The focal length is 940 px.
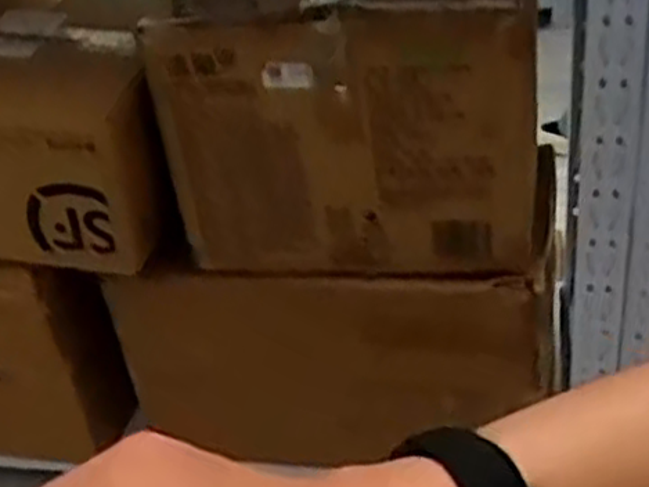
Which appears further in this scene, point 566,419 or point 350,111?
point 350,111

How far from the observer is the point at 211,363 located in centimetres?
109.9

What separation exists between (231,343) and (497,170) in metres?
0.372

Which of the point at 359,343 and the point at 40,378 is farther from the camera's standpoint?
the point at 40,378

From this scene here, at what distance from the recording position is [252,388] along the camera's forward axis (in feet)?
3.632

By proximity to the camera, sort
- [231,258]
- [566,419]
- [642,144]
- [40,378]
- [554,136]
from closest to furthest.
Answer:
[566,419]
[642,144]
[231,258]
[40,378]
[554,136]

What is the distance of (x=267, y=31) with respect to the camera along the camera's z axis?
88.4cm

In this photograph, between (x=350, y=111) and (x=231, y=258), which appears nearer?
(x=350, y=111)

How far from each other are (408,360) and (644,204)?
0.312 meters

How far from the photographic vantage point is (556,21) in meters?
2.369

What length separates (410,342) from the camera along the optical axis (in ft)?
3.444

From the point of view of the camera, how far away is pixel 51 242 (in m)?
1.043

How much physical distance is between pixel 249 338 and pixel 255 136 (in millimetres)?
245

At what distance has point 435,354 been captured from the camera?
1.053 metres

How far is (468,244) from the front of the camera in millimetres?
976

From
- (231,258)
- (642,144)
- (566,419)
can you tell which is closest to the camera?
(566,419)

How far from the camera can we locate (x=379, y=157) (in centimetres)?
92.7

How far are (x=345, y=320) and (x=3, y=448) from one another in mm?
557

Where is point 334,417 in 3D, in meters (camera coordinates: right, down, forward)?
(0.011, 0.203, 1.106)

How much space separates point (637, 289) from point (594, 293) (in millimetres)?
44

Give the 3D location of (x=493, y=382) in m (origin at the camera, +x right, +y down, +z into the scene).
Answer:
(0.189, 0.155, 1.053)

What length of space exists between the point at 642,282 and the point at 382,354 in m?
0.291

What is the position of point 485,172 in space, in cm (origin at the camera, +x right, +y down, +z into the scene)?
(15.6, -6.9, 91.0)
